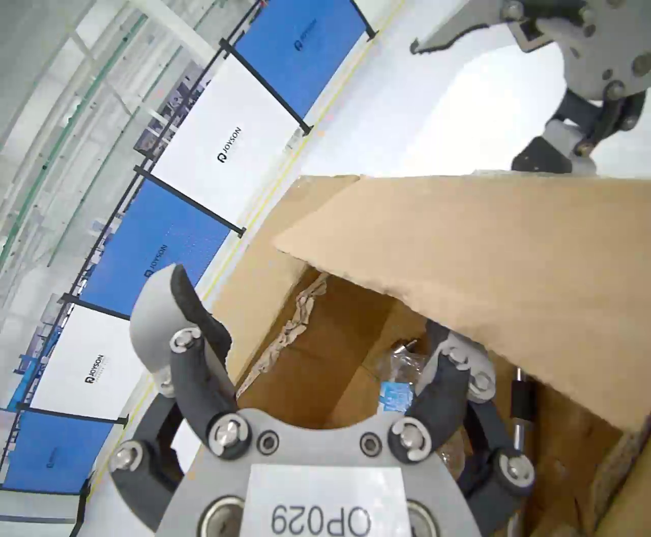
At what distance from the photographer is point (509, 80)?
37.0 cm

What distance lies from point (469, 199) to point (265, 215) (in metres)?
2.56

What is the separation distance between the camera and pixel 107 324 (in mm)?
2490

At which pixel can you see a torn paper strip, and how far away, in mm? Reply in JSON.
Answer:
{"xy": [300, 315], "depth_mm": 247}

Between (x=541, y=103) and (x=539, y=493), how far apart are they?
458mm

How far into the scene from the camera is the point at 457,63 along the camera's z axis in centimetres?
153.7

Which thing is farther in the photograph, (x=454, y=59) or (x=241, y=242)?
(x=241, y=242)

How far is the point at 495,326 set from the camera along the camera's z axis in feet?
0.28

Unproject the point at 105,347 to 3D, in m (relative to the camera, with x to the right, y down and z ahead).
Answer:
(-2.292, 0.792, 2.543)

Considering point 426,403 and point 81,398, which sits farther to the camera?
point 81,398

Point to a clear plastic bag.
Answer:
(402, 377)

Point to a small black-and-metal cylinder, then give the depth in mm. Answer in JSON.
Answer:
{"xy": [521, 401], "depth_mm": 193}

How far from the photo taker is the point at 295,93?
2.65m

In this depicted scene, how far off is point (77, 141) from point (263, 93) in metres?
2.83

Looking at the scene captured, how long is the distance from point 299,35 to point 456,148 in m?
3.15

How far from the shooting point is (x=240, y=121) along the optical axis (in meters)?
2.49

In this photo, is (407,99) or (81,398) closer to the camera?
(407,99)

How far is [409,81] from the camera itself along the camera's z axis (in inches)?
72.54

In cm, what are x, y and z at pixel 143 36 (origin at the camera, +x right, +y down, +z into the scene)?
(-235.0, -325.2, 298.8)

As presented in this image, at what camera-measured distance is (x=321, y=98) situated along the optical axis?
109.39 inches
